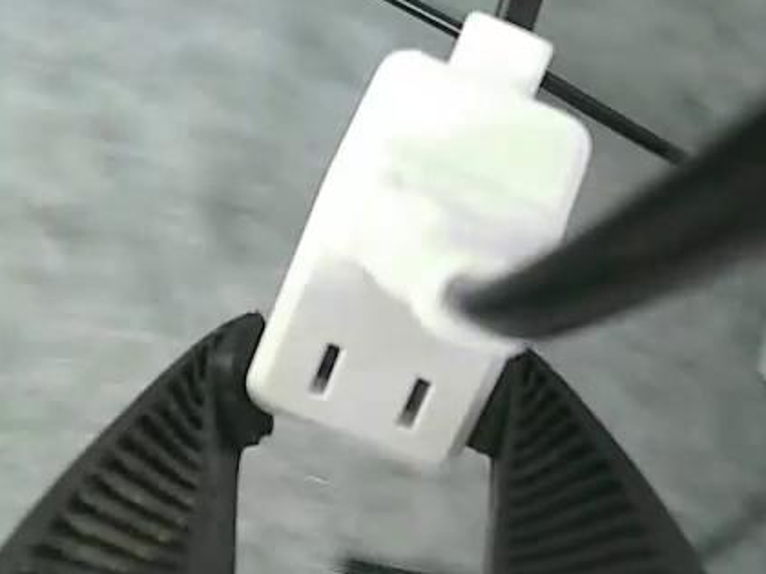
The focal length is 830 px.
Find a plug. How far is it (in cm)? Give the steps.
Position in the image: (382, 343)
Edges: (353, 438), (514, 28)
Apparent span = sqrt((514 - 353)**2 + (438 - 28)**2) = 440 px
Real span ~ 5.9 cm
Distance from the camera = focal length * real span / apparent span = 830 * 5.9 / 440 = 11.1 cm
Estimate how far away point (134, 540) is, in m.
0.085
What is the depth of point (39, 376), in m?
0.212
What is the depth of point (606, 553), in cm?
8.6
